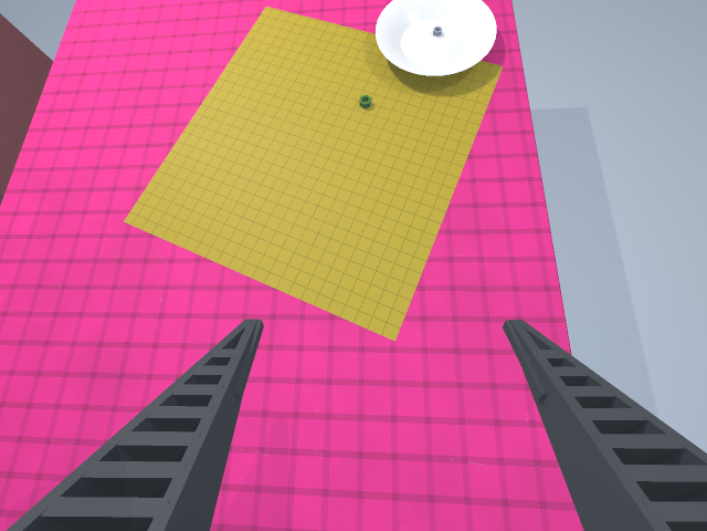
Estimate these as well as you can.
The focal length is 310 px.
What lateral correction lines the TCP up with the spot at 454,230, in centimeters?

Maybe 9.0cm to the right.

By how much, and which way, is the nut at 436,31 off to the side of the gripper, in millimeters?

Best guess: 87mm to the right.

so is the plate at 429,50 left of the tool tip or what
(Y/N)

N

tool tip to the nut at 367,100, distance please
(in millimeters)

My estimate: 327mm.

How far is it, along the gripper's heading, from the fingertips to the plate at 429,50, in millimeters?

377mm more.

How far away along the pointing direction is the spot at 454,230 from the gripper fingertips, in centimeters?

Roughly 19.0cm.

